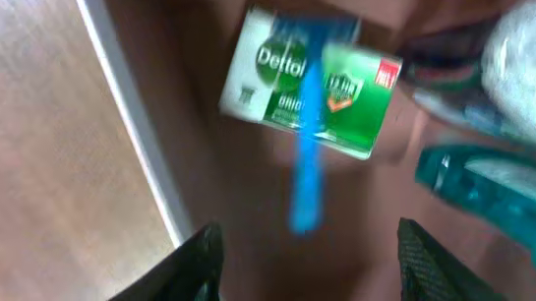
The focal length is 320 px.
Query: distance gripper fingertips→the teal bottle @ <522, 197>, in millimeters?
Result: 86 millimeters
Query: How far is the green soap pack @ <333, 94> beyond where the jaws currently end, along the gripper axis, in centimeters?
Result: 8.8 centimeters
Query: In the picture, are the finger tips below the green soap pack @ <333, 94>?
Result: Yes
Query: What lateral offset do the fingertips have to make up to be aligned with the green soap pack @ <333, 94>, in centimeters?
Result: Right by 1.6 centimeters
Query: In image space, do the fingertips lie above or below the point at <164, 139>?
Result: Below
